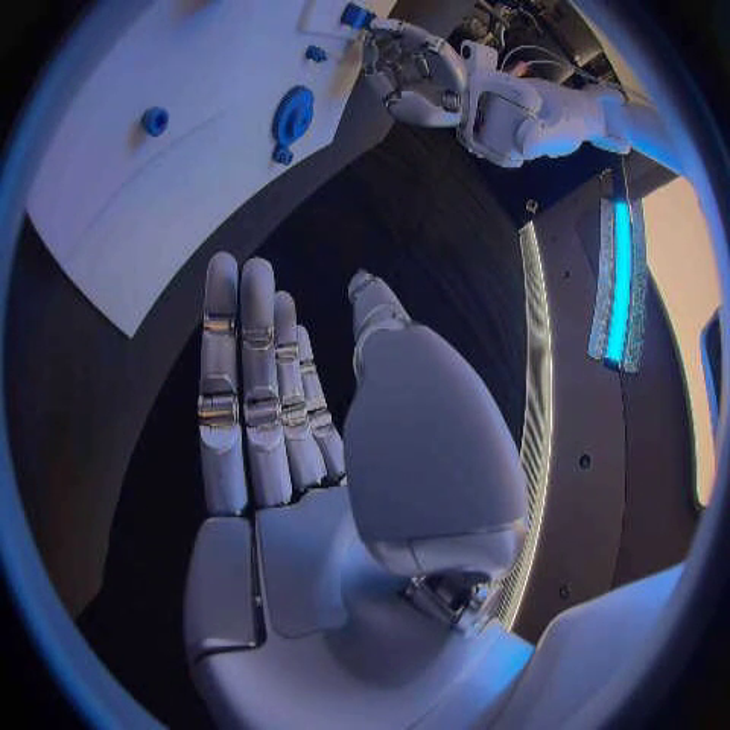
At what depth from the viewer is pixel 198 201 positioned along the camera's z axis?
130 mm

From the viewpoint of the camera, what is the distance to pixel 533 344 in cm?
174.1

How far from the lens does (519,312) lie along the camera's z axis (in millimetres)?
1691

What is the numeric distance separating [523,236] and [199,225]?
3421 millimetres

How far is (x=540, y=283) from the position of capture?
184.0 cm

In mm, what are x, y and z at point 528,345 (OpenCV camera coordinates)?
(1790, -151, 1760)

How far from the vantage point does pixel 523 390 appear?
1550 mm

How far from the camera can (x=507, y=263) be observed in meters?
1.699

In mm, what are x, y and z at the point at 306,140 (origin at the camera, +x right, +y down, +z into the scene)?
(-79, -261, 225)

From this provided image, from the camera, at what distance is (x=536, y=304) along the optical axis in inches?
71.94

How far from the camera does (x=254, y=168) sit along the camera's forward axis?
174mm

